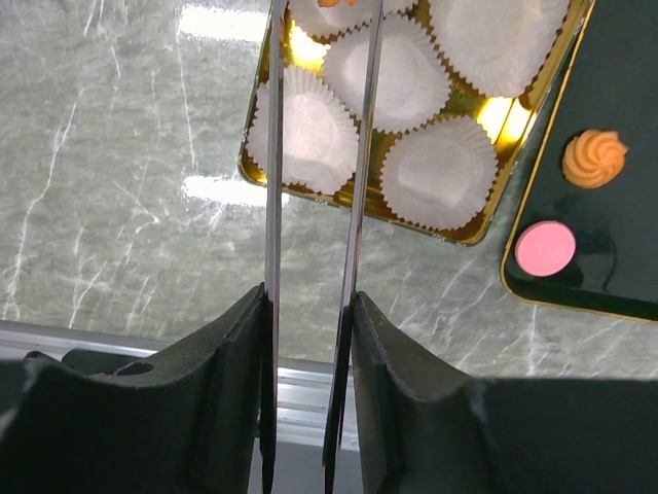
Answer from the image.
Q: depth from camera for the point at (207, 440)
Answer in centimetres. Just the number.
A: 7.1
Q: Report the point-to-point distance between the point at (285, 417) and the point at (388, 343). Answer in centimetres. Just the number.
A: 34.2
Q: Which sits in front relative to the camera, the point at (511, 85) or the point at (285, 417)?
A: point at (511, 85)
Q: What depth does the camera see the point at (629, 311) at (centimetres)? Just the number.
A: 32.1
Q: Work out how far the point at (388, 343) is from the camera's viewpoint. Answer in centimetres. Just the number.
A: 9.3
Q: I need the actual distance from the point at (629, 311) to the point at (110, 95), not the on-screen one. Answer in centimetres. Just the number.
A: 43.8
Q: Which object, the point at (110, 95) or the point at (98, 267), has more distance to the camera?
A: point at (98, 267)
